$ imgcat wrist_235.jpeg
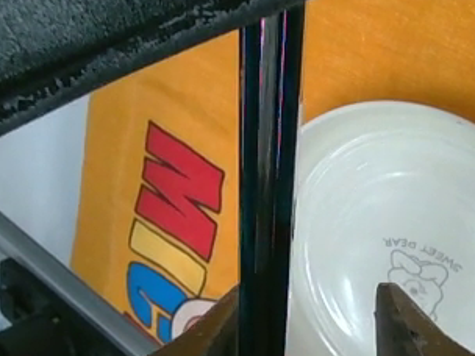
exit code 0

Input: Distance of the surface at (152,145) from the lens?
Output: about 43.8cm
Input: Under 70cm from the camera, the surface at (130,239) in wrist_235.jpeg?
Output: yes
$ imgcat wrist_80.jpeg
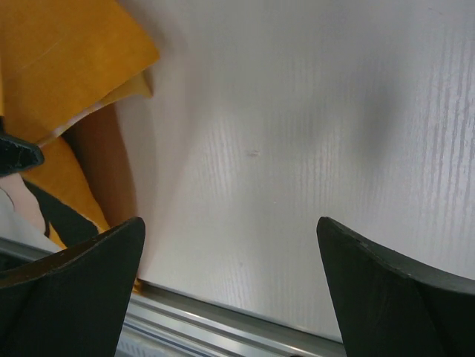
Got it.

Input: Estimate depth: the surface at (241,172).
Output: about 24.9cm
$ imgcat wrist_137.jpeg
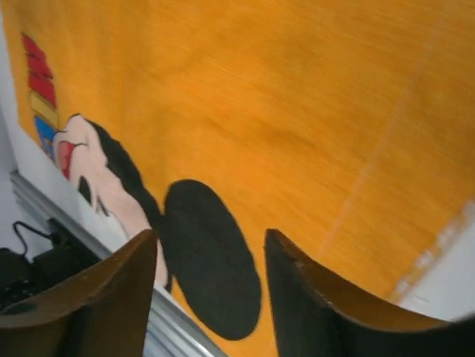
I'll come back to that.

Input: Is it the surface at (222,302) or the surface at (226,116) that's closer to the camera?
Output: the surface at (226,116)
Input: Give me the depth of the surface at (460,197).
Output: about 17.1cm
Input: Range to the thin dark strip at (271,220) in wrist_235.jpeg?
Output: about 9.7cm
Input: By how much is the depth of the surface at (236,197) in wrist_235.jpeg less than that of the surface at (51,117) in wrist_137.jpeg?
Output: 9.1cm
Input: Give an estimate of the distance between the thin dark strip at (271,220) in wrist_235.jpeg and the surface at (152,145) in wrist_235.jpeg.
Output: about 34.8cm
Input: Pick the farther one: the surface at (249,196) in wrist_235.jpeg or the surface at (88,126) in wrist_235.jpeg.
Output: the surface at (88,126) in wrist_235.jpeg
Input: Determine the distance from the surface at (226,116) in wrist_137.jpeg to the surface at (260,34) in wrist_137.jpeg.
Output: about 6.0cm
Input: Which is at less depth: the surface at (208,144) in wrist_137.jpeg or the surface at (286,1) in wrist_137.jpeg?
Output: the surface at (286,1) in wrist_137.jpeg
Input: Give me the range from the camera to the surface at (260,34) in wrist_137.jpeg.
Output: about 21.4cm
